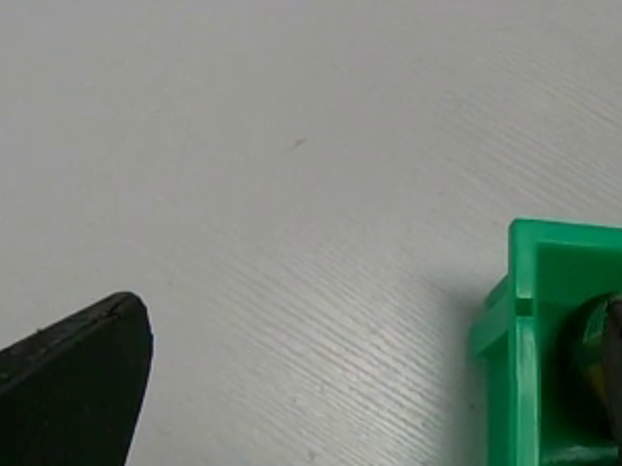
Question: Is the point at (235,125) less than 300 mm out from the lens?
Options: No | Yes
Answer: No

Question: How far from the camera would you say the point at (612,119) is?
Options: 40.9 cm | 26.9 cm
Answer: 40.9 cm

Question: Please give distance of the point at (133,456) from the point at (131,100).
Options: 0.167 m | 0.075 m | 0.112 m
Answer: 0.167 m

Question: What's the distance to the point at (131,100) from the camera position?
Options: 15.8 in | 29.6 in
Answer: 15.8 in

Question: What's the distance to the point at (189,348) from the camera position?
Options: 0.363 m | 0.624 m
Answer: 0.363 m

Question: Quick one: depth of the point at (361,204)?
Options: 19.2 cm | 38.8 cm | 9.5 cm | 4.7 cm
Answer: 38.8 cm

